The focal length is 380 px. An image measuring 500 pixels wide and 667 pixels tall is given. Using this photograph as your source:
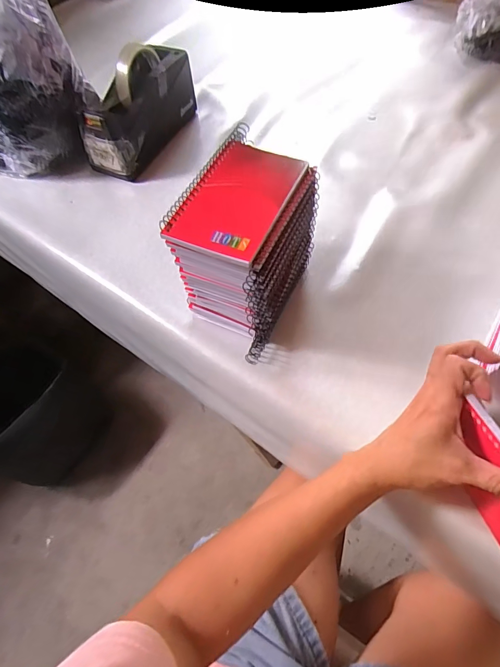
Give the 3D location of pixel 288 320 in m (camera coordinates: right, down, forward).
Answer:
(0.044, -0.015, 0.428)

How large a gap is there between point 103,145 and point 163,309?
256 mm

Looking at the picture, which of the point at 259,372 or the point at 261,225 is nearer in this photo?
the point at 261,225

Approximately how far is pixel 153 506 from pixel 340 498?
0.885 m

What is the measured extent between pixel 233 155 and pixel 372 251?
0.710ft

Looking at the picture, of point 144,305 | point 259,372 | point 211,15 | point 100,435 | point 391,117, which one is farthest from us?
point 100,435

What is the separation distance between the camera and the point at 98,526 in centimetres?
101.2

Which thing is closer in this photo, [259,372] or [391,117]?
[259,372]

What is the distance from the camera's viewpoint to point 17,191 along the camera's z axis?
546 mm

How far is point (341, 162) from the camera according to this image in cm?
56.0

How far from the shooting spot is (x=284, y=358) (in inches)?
15.76

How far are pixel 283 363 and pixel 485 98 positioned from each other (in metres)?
0.572

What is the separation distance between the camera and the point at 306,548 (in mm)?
292

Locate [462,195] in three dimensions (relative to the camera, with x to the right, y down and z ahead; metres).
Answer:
(0.282, -0.184, 0.506)

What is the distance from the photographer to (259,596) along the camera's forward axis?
0.282m

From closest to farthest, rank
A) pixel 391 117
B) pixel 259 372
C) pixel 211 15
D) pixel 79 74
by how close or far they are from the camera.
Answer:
pixel 259 372
pixel 79 74
pixel 391 117
pixel 211 15

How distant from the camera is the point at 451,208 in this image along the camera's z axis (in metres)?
0.496

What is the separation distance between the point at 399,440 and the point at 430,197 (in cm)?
35.5

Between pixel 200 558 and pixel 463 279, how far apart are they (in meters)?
0.397

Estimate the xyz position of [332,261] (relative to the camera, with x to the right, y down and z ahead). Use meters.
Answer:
(0.101, -0.087, 0.464)

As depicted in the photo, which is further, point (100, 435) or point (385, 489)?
point (100, 435)

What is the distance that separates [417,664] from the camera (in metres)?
0.401

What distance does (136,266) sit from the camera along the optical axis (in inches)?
18.74
